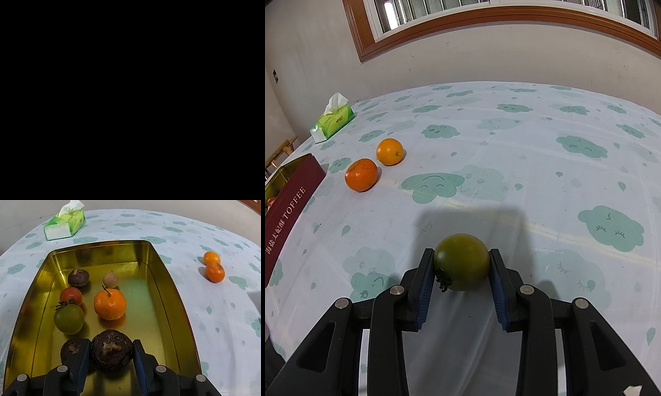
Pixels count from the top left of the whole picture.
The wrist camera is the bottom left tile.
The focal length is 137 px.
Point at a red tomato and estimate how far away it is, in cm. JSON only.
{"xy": [71, 295], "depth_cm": 17.2}
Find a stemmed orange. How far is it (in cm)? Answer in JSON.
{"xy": [110, 304], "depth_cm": 15.3}
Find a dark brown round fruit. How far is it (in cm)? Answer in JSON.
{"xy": [111, 351], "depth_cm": 10.3}
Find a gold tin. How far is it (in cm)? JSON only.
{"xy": [163, 281], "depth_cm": 16.8}
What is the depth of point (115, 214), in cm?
47.8
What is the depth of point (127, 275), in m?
0.225
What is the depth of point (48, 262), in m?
0.201
